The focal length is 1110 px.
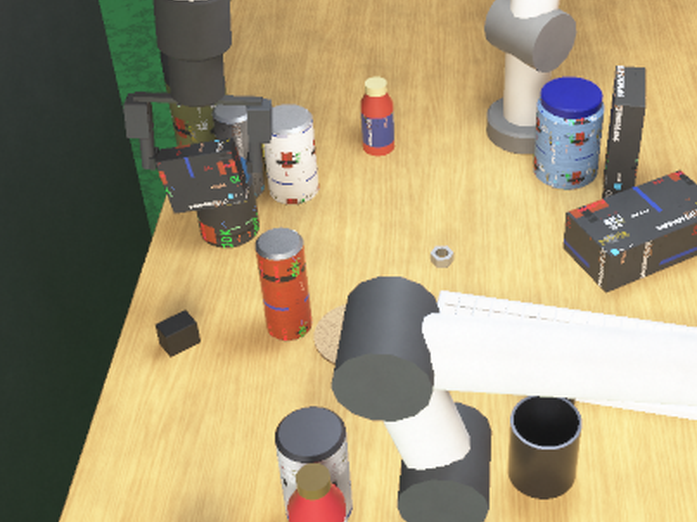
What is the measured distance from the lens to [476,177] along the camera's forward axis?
59.34 inches

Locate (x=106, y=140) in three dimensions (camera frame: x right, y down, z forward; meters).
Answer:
(-0.451, -0.226, 2.120)

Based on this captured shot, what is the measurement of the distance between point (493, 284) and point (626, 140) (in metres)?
0.241

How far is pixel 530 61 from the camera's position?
4.698 feet

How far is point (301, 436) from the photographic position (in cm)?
103.7

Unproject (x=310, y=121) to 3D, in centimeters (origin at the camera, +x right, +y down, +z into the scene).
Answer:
(-4.8, -17.8, 141.8)

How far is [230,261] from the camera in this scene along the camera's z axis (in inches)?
55.40

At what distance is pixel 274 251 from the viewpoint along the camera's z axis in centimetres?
121.3

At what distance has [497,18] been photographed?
1.450 metres

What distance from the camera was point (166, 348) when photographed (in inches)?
50.63

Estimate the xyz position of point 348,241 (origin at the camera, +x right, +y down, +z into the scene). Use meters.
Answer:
(0.000, -0.025, 1.423)

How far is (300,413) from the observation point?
1.057 metres

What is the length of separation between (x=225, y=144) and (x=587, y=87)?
1.651ft

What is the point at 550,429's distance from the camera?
1.141 meters
